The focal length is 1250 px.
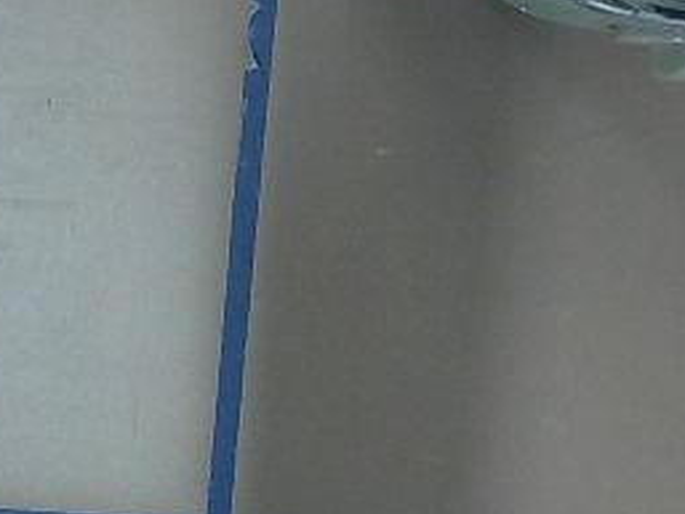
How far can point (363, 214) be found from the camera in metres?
0.48

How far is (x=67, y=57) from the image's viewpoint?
17.95 inches

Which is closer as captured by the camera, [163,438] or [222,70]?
[222,70]

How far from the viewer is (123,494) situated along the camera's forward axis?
19.92 inches

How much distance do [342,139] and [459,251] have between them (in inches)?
2.51

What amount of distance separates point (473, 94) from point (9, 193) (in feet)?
0.59

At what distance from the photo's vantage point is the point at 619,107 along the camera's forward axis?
18.86 inches

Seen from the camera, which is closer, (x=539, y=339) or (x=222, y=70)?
(x=222, y=70)

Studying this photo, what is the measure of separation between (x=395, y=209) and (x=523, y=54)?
76 mm

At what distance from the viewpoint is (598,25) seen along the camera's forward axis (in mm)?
388

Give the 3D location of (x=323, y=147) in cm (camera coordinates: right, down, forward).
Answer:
(-0.7, -4.2, 47.4)

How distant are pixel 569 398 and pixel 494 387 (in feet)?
0.10

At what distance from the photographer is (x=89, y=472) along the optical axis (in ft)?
1.65

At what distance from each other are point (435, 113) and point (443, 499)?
0.16 meters

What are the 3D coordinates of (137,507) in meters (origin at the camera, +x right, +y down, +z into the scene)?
(-0.083, 0.100, 0.508)

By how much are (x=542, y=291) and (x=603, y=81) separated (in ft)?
0.28

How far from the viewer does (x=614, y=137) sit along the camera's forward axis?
48.2 cm

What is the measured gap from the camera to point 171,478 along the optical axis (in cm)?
50.6

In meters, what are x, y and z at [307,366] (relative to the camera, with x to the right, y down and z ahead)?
(-0.014, 0.043, 0.497)

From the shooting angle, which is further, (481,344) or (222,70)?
(481,344)

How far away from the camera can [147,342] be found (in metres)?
0.49
